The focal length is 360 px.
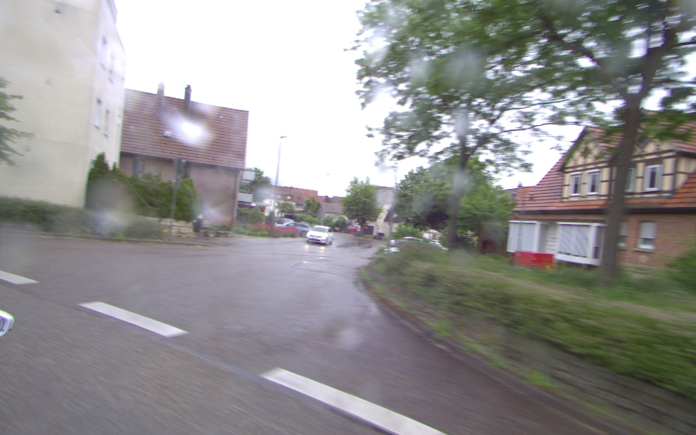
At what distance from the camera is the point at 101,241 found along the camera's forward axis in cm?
1154

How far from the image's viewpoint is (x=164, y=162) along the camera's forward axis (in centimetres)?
2781

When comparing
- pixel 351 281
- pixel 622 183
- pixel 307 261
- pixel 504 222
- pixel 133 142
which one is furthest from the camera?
pixel 504 222

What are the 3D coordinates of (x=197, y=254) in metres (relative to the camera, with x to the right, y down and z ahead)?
(-5.02, 0.86, 11.79)

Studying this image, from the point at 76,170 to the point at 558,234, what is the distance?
1069 inches

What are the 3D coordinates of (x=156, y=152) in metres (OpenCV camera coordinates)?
(-14.96, -5.60, 27.74)

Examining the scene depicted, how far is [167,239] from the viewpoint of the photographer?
14671mm

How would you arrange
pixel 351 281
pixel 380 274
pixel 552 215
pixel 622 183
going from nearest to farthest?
pixel 622 183 → pixel 380 274 → pixel 351 281 → pixel 552 215

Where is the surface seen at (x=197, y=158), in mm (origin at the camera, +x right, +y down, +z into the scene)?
(-12147, -5270, 28501)

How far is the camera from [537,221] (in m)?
24.8

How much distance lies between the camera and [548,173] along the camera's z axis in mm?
28227

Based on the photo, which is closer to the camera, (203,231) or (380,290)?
(380,290)

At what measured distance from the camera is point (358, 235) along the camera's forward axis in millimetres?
68106

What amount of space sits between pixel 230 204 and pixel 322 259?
1488 cm

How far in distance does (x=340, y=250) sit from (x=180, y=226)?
12.1 m

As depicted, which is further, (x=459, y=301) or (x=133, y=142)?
(x=133, y=142)

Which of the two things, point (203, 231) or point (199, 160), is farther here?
point (199, 160)

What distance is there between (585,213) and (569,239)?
67.3 inches

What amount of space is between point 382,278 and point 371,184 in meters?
57.3

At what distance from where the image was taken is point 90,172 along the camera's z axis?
630 inches

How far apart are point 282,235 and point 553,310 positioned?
3038 centimetres

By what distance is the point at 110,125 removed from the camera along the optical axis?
63.8 ft

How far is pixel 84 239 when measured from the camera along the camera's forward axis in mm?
11103
